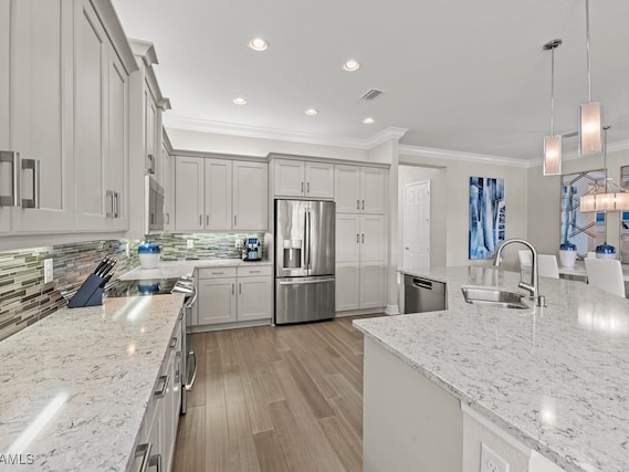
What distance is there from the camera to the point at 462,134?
4671 millimetres

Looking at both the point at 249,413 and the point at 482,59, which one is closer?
the point at 249,413

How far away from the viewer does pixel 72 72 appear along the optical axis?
43.9 inches

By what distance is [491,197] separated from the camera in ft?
19.7

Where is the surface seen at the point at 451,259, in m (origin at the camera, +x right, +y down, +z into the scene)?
(2.59, 0.44, 5.75)

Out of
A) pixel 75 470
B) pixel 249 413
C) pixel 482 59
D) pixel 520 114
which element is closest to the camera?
pixel 75 470

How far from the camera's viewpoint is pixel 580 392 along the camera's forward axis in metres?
0.81

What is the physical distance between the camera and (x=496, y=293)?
2.28 metres

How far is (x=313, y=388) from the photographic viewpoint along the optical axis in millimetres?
2541

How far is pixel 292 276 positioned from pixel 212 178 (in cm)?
173

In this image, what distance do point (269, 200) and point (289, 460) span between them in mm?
3102

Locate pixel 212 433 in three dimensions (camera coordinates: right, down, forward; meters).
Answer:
(-0.67, 1.30, 1.98)

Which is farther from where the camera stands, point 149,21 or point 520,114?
point 520,114

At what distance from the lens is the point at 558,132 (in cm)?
452

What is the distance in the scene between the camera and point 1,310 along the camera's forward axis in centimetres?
120

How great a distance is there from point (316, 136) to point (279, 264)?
6.98 feet

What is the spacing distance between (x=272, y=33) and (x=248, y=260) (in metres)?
2.79

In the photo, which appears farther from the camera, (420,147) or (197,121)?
(420,147)

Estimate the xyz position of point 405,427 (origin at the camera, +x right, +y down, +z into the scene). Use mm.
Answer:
(346, 730, 1160)

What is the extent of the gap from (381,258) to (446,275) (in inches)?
72.8

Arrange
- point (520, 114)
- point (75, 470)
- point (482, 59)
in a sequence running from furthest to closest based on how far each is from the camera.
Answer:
point (520, 114) → point (482, 59) → point (75, 470)

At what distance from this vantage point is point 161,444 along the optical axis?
124 cm

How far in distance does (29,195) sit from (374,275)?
14.2 ft
